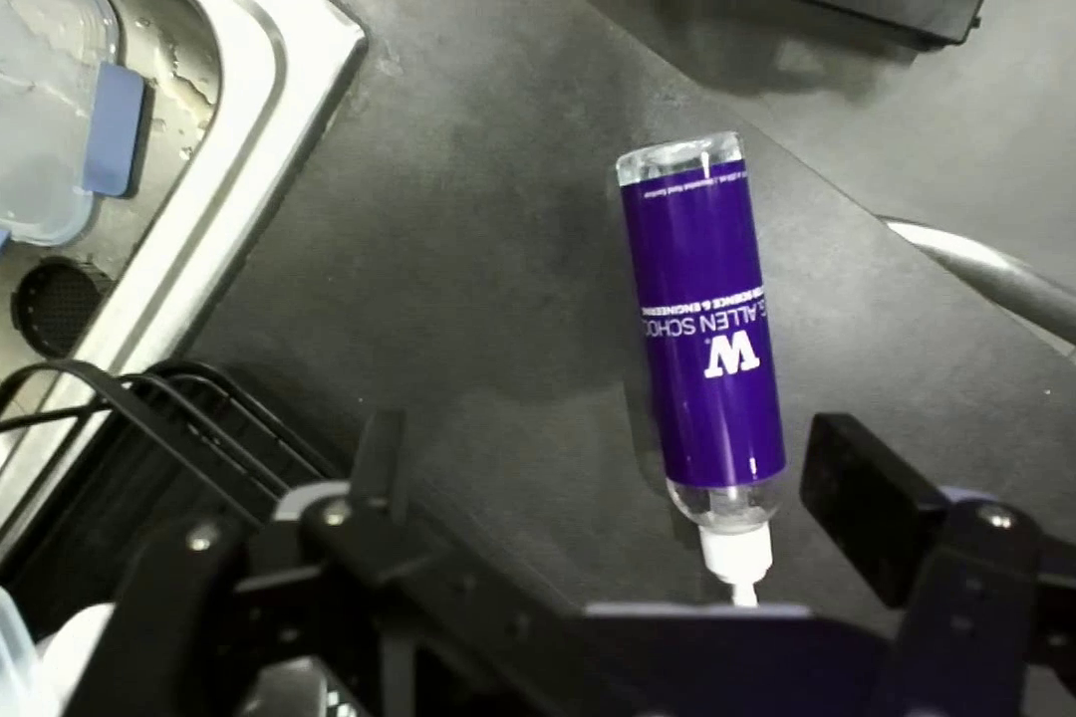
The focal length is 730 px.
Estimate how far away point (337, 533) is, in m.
0.11
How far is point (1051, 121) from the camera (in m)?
1.04
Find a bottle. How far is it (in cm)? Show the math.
Location: (682, 177)
Edge pixels: (650, 382), (772, 363)
Apparent span = sqrt((772 - 650)^2 + (382 - 363)^2) = 123 px
True span ≈ 4.6 cm
Distance from the camera = focal length * true span / apparent span = 730 * 4.6 / 123 = 27.3 cm
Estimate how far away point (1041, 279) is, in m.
0.37
